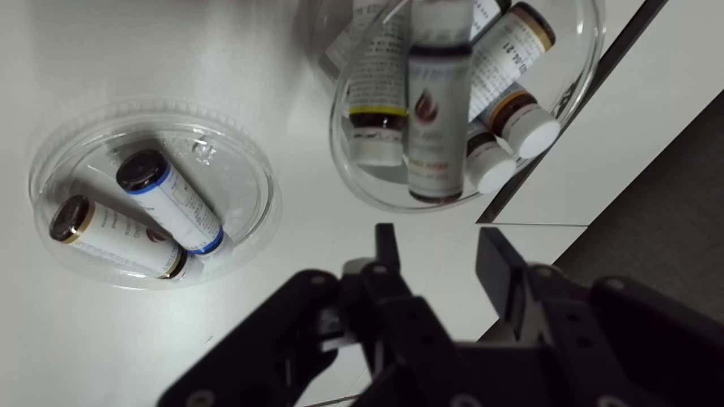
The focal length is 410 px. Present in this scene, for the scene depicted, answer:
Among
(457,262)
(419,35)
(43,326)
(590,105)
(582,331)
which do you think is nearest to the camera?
(582,331)

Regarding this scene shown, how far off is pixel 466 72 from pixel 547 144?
6.3cm

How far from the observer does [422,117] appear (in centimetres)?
15.9

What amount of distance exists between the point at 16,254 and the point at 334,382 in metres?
0.376

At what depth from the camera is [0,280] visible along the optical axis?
230 mm

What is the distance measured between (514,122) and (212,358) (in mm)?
156

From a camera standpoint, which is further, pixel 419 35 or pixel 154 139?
pixel 154 139

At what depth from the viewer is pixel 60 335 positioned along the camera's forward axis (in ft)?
0.913

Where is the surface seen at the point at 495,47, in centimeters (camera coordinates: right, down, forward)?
(5.6, -6.7, 17.6)

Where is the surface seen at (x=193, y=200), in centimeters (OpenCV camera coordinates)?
(-8.7, -0.3, 21.2)

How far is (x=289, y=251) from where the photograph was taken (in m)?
0.301

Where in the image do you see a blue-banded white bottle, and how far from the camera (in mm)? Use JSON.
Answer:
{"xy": [179, 206], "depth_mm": 204}

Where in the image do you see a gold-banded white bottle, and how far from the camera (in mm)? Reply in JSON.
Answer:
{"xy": [121, 237], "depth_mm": 206}

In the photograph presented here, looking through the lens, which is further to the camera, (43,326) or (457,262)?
(457,262)

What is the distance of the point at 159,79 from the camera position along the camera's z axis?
0.611 ft

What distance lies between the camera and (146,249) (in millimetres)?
217

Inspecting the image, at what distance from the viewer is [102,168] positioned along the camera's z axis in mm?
204

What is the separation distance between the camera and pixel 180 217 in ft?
0.682
